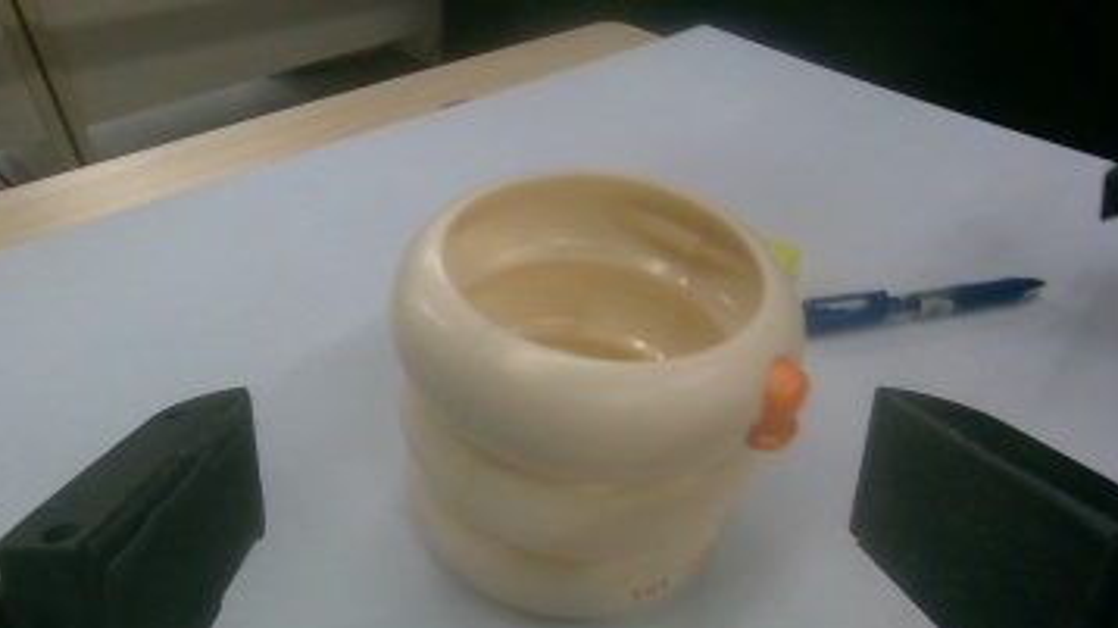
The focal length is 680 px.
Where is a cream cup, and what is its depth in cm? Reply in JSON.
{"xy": [598, 388], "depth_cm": 13.6}
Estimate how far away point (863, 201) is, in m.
0.383
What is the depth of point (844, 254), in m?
0.346
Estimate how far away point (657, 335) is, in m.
0.215
